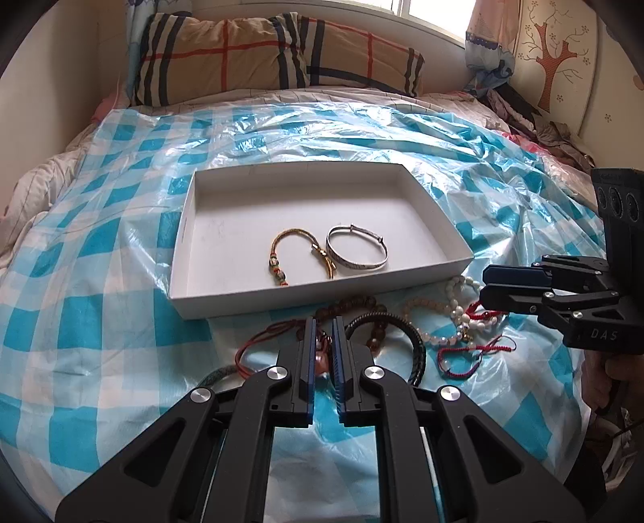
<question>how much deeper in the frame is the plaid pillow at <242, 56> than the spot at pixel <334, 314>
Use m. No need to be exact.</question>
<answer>0.39 m</answer>
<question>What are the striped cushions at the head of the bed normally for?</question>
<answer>Resting your head on</answer>
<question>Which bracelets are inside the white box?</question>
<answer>A gold-coloured one and a silver-coloured one</answer>
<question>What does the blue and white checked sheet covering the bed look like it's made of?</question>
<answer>Thin, shiny plastic</answer>
